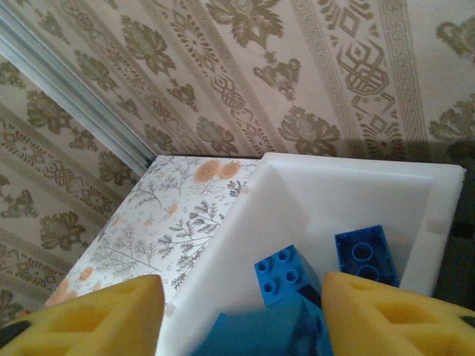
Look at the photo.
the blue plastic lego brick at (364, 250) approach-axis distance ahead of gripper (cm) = 7.9
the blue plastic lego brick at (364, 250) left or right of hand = right
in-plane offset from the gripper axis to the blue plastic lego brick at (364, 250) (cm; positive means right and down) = 8.0, 5.0
